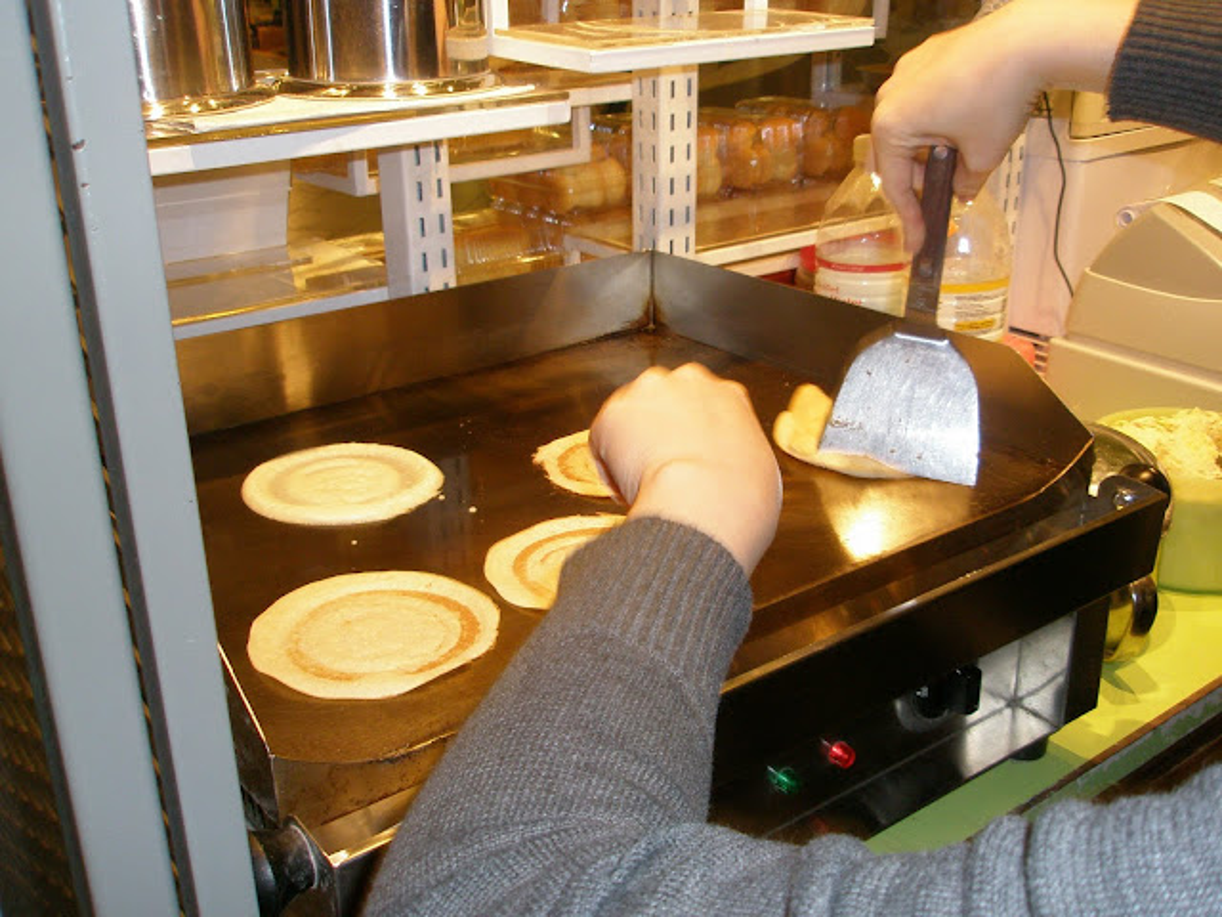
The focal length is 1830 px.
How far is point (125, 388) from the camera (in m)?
0.756
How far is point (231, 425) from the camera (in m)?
1.294
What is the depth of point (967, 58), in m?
1.070
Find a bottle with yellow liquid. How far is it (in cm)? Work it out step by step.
Position in the image: (976, 270)
Edges: (972, 335), (982, 190)
Apparent span = √((982 − 972)² + (335 − 190)²) = 145 px
Physical span ≈ 13.1 cm
Distance from the camera = focal length × physical span ÷ apparent span = 1830 × 13.1 ÷ 145 = 165.3 cm
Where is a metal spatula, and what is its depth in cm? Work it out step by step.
Position in the image: (915, 369)
Edges: (904, 469), (942, 148)
Apparent span = √((942 − 904)² + (469 − 148)²) = 323 px
Physical span ≈ 21.5 cm
Distance from the camera = focal length × physical span ÷ apparent span = 1830 × 21.5 ÷ 323 = 121.8 cm
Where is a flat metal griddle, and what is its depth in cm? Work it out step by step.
Position in the image: (516, 493)
Edges: (218, 577), (1051, 402)
Apparent span = √((1051 − 218)² + (577 − 402)²) = 851 px
Physical span ≈ 56.0 cm
Distance from the camera = focal length × physical span ÷ apparent span = 1830 × 56.0 ÷ 851 = 120.4 cm
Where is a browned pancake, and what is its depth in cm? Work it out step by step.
Position in the image: (371, 633)
Edges: (247, 648), (499, 618)
Apparent span = √((499 − 247)² + (648 − 618)²) = 254 px
Physical span ≈ 14.8 cm
Distance from the camera = focal length × physical span ÷ apparent span = 1830 × 14.8 ÷ 254 = 106.6 cm
